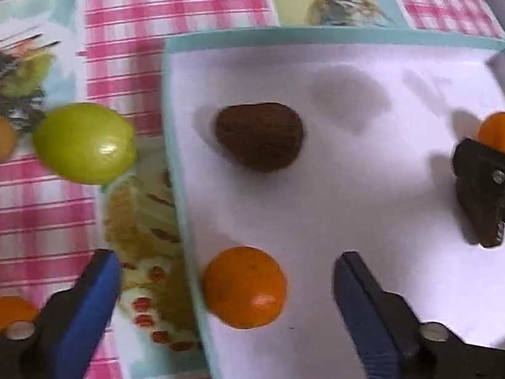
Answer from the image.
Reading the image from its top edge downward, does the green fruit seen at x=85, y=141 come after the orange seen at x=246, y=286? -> no
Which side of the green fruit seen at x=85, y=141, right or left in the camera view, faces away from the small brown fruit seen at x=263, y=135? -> left
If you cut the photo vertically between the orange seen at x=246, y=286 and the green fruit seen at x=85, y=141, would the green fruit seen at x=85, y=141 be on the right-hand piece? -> no
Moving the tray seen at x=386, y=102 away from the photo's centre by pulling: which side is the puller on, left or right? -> right
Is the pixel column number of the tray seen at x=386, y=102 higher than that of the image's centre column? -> yes
